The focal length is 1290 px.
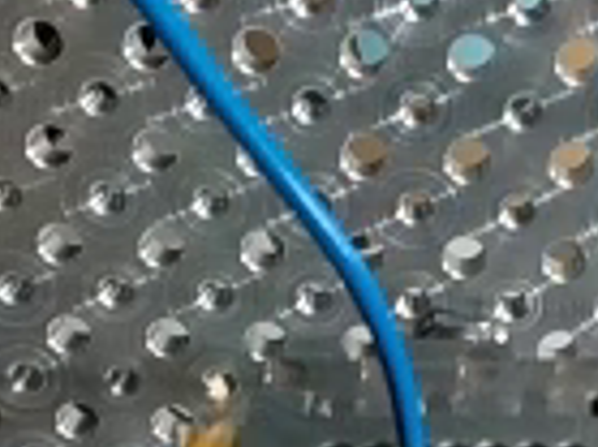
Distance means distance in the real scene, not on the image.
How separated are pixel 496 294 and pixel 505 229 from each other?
0.56 inches

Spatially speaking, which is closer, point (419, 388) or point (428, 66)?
point (419, 388)

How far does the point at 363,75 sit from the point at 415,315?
5.1cm

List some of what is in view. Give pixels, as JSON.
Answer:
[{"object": "thin blue cable", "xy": [212, 66]}]

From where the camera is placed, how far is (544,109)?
9.53 inches

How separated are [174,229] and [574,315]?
0.268ft

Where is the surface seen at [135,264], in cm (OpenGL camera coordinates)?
(-3.2, -0.8, -26.4)

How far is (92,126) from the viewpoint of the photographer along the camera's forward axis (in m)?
0.254

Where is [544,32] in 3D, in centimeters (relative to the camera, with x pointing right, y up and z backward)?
(4.5, 3.5, -23.7)

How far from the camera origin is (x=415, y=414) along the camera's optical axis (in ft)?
0.394

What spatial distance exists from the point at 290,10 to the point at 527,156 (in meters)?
0.052

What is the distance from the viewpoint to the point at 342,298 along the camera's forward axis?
262mm

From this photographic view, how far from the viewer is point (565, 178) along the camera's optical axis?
0.247 metres

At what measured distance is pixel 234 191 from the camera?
0.255 meters

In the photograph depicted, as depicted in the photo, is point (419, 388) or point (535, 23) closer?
point (419, 388)

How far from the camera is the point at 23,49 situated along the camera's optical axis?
0.252 m

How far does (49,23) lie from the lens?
0.250 metres

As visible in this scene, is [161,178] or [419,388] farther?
[161,178]
